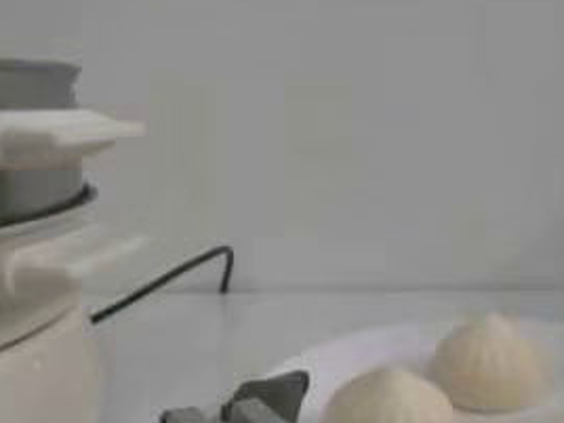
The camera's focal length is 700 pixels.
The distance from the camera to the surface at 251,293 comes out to 0.735 metres.
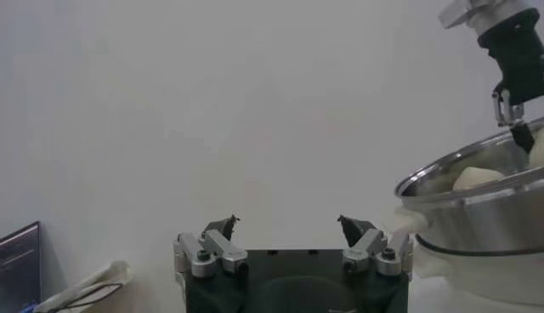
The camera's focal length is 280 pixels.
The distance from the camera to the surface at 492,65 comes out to 0.641 metres.
